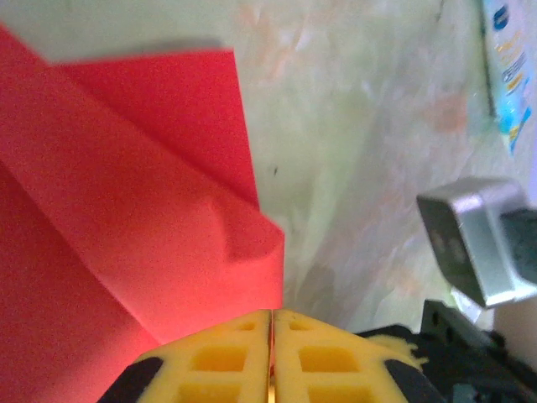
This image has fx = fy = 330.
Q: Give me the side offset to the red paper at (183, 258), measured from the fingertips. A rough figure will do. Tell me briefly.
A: 0.03 meters left, roughly.
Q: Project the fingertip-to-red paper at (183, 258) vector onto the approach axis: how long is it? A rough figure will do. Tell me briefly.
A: Close to 0.01 meters.
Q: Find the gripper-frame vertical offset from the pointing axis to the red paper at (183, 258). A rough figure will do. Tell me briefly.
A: Looks like 0.01 meters up.
